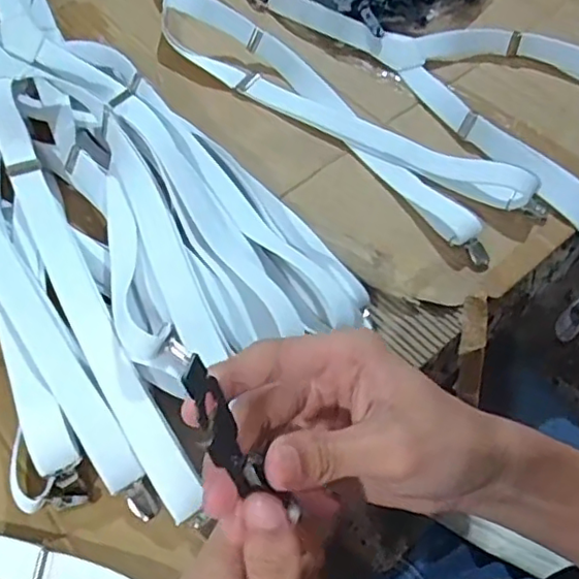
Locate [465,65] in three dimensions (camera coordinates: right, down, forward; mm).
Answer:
(186, -236, 666)

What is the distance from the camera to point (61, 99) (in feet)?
2.024

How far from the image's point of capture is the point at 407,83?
653 millimetres

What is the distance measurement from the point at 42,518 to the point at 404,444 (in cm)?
30.0

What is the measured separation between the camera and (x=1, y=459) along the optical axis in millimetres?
462

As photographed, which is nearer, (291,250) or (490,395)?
(291,250)

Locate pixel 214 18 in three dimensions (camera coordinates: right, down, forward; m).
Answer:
(-0.077, -0.278, 0.657)

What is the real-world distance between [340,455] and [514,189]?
1.267 feet

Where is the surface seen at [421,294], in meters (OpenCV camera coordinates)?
(0.109, 0.004, 0.524)

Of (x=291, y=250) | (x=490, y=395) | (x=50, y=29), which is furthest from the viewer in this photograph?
(x=490, y=395)

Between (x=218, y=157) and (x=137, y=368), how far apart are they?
207 mm

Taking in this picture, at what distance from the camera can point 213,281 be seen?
1.506ft

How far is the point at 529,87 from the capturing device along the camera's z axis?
65.2cm

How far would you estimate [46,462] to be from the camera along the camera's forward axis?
0.422 m

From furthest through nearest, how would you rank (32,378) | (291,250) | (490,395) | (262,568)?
(490,395), (291,250), (32,378), (262,568)

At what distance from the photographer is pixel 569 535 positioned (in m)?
0.306

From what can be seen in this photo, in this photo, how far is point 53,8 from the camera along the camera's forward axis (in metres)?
0.742

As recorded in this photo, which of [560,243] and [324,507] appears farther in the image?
[560,243]

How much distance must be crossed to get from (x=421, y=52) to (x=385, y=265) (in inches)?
10.55

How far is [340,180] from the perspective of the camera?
0.595 m

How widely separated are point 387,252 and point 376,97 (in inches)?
7.86

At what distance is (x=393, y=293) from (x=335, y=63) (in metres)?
0.296

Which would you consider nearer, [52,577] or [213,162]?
[52,577]
